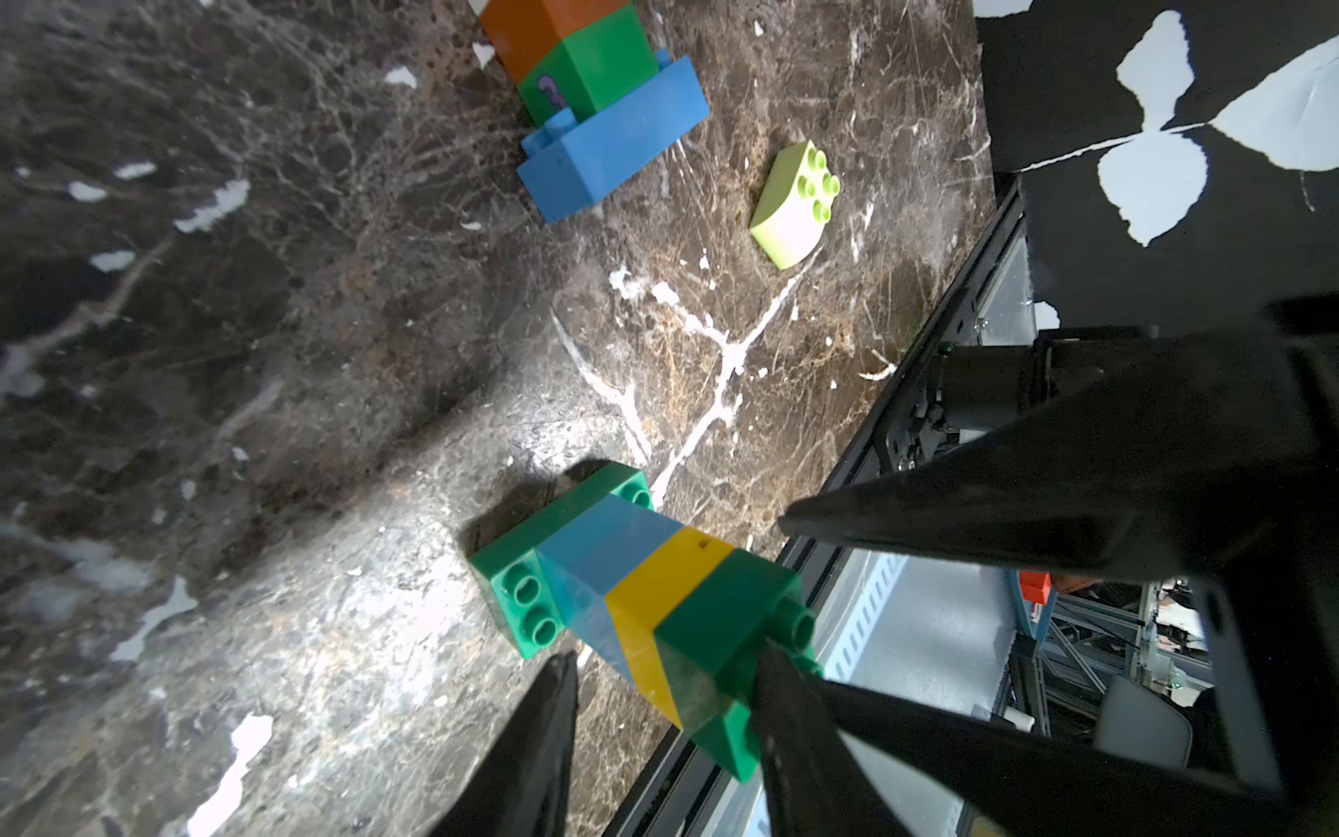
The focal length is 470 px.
- the lime-cream curved brick, width
Use millimetres.
- It's about 36 millimeters across.
